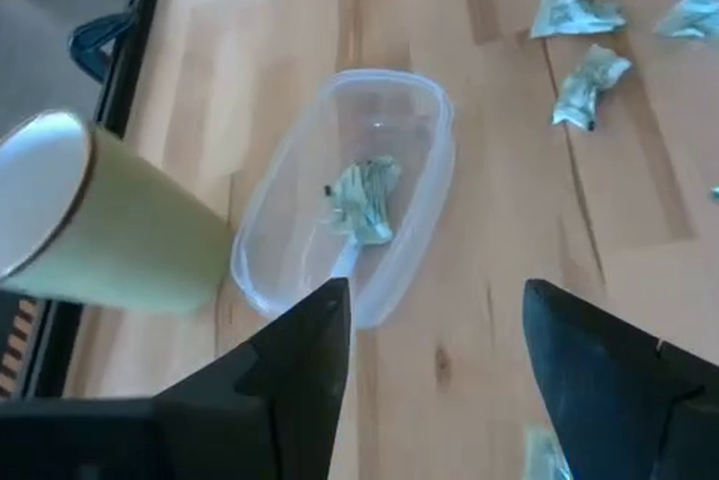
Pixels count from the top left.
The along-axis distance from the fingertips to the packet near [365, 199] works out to 17 centimeters.
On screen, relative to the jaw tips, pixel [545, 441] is lower.
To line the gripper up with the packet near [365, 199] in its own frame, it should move 3 centimeters left and 3 centimeters down.
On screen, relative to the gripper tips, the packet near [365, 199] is higher.
